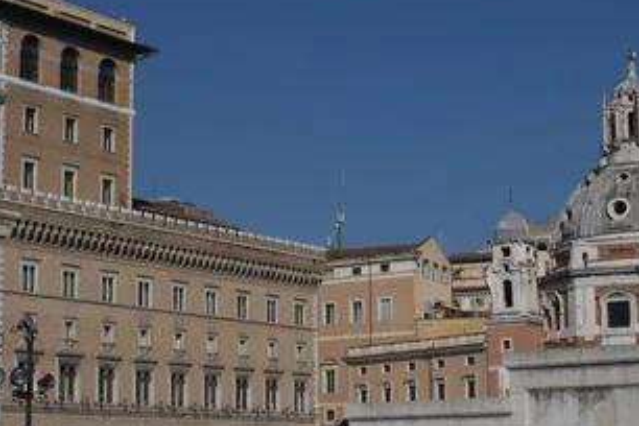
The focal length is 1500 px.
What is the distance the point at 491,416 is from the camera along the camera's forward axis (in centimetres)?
1985

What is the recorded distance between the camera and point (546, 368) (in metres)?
19.6

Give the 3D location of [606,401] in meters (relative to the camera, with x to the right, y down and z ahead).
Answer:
(3.69, 2.43, 19.16)

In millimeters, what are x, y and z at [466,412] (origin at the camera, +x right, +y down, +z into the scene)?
(1977, 2678, 20044)

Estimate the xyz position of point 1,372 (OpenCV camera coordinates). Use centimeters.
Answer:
(-415, 208, 1955)

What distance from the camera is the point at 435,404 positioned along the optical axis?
20.1m

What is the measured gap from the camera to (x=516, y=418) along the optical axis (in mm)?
19692

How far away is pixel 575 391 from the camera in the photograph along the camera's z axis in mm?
19434

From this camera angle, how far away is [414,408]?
67.1 feet

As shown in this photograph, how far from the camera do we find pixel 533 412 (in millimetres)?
19658

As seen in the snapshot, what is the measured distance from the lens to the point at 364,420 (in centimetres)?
2092

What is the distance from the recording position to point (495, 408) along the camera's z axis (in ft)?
65.1
